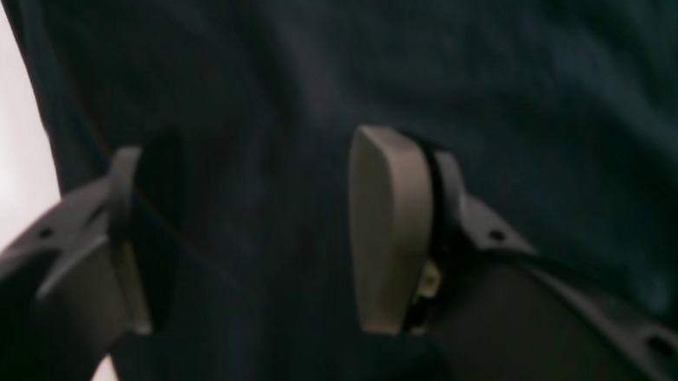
Taking depth into account, pixel 26,73 and pixel 162,352 are 13.9 centimetres apart.
Pixel 26,73 lies at roughly 19.2 centimetres from the camera.
The image puts pixel 162,352 at a depth of 20.5 centimetres.
The depth at pixel 505,321 is 7.8 centimetres.
In camera coordinates, pixel 221,295 has a depth of 20.4 centimetres.
Of pixel 302,222 and pixel 84,279, the one sitting further away is pixel 302,222.
Pixel 162,345 sits 20.5 centimetres from the camera.
